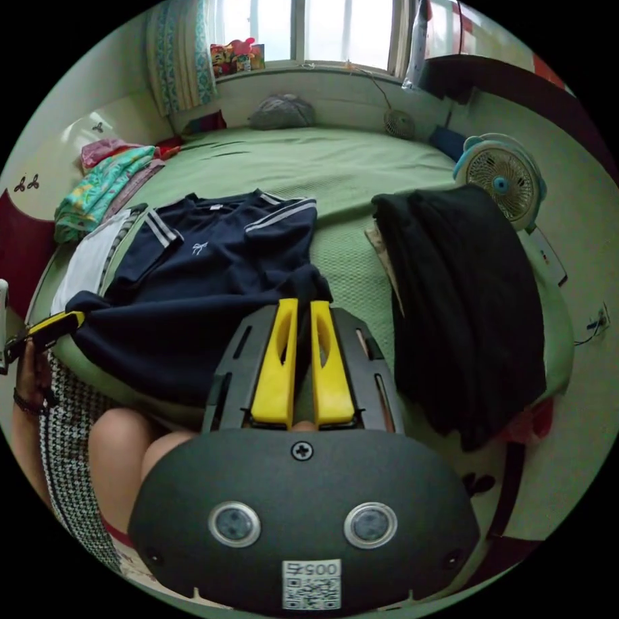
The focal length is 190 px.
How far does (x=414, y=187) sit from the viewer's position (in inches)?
15.75

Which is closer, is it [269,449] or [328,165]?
[269,449]

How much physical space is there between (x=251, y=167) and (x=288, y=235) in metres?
0.412

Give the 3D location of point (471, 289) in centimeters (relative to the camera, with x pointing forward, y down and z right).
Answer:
(15.0, -2.0, 16.5)

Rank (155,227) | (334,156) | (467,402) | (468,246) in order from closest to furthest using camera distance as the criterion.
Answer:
(467,402) → (468,246) → (155,227) → (334,156)

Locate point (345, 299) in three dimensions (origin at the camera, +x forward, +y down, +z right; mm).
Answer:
(274, -15, 53)

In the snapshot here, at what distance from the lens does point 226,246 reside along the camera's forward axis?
11.93 inches

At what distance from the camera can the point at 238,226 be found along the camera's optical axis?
0.340 metres

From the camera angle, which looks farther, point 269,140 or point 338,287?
point 269,140

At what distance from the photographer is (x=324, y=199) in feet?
1.288

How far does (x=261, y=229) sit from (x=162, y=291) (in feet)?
0.691

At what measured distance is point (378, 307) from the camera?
0.872 ft

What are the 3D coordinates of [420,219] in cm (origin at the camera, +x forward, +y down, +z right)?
(20.9, -11.9, 14.8)

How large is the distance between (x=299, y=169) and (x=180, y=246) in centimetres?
40.0

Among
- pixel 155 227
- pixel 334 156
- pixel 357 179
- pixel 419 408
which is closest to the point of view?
pixel 419 408

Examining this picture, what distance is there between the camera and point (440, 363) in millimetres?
148

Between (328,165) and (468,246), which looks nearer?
(468,246)

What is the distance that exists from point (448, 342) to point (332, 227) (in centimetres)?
28.4

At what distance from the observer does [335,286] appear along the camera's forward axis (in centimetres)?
28.5

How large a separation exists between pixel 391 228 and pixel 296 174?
37.7cm

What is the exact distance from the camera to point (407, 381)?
0.669 feet

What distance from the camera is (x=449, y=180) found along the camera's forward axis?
0.536 metres

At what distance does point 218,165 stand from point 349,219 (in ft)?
1.885
